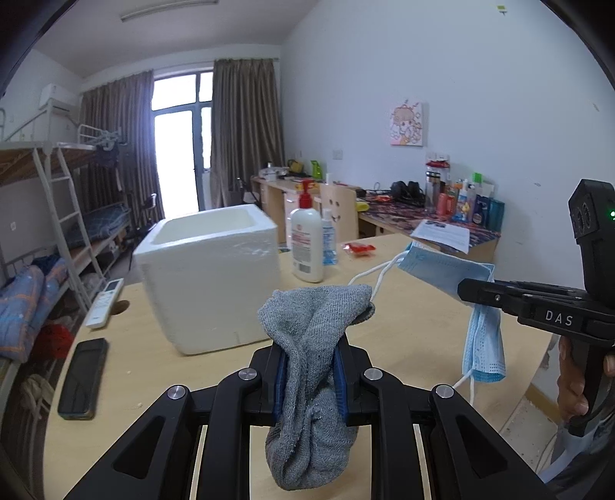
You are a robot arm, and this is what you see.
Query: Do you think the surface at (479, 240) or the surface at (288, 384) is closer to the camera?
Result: Should be the surface at (288, 384).
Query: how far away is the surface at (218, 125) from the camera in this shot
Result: I'd estimate 2.851 m.
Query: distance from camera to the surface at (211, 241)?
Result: That's 0.240 m.
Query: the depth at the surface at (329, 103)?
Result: I'd say 1.972 m.
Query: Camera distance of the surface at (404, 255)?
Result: 0.181 m from the camera.
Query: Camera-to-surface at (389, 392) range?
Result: Close to 0.066 m.
